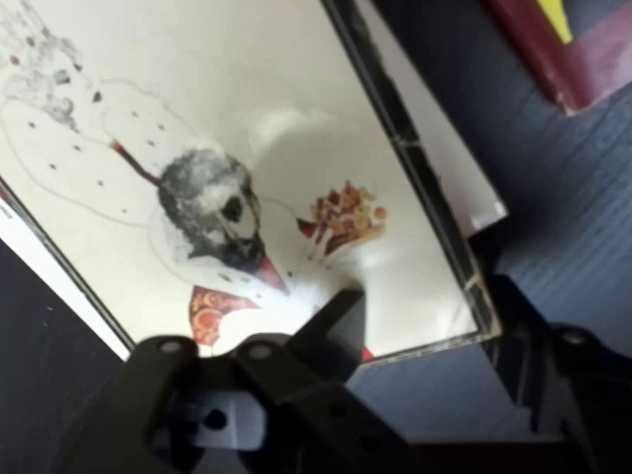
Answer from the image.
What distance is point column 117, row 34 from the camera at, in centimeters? 13.5 centimeters
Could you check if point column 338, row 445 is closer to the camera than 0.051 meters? no
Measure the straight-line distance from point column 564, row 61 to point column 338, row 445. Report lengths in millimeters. 108 millimeters
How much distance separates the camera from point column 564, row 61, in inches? 5.5 inches
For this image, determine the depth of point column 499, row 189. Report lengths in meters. 0.166 meters
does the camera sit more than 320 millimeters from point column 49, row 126 no
